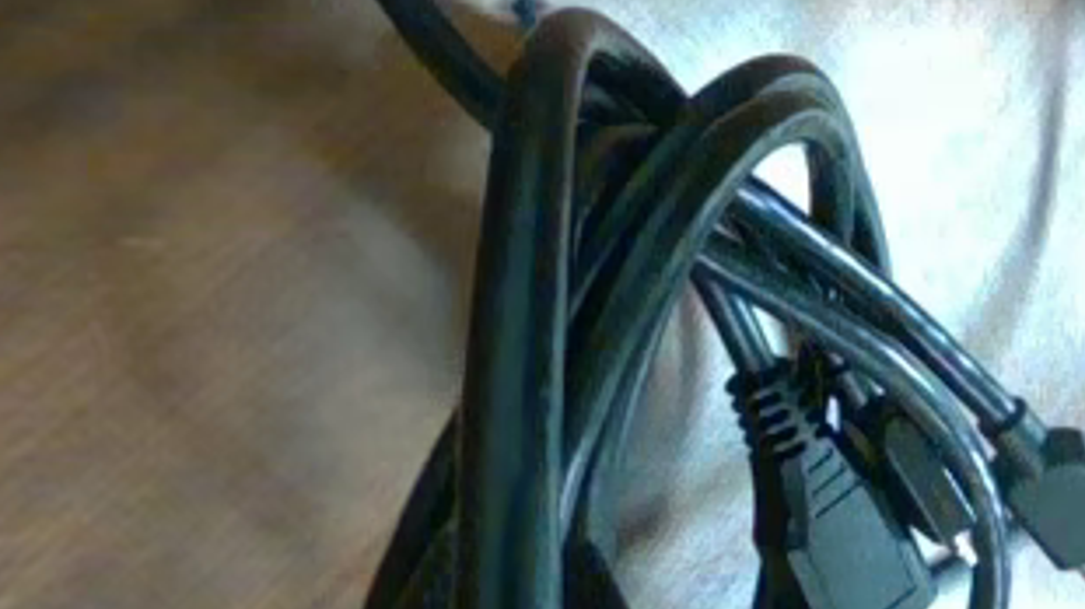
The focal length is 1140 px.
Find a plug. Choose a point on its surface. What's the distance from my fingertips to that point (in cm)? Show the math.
Where the fingertips would meet: at (526, 600), depth: about 9.5 cm
Plug: at (841, 561), depth: about 16.4 cm
Ahead = object depth - fingertip depth = 16.4 - 9.5 = 6.9 cm
Right of the fingertips: about 4.5 cm
Down from the fingertips: about 1.9 cm
Distance = sqrt(ahead^2 + right^2 + down^2) = sqrt(6.9^2 + 4.5^2 + 1.9^2) = 8.5 cm
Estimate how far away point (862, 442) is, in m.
0.169
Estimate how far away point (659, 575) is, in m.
0.188
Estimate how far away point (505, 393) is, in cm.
8.1
